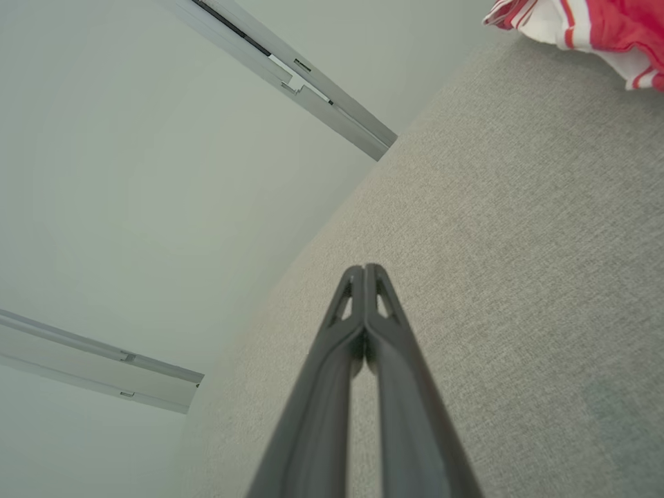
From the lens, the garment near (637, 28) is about 14 centimetres away.
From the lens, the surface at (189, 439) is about 55 centimetres away.
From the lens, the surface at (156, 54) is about 63 centimetres away.
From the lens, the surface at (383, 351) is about 7 centimetres away.
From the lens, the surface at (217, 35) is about 61 centimetres away.
